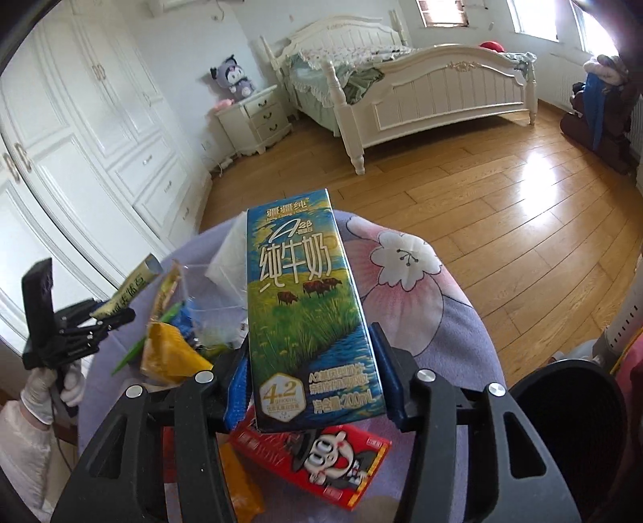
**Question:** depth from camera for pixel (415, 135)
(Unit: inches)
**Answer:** 59.6in

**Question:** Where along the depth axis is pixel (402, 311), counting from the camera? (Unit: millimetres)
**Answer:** 172mm

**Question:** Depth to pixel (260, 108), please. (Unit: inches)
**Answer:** 82.3in

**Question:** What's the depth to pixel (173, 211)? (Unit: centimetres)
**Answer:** 136.0cm

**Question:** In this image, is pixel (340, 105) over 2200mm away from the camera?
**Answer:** No

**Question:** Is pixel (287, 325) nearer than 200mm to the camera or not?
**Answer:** Yes

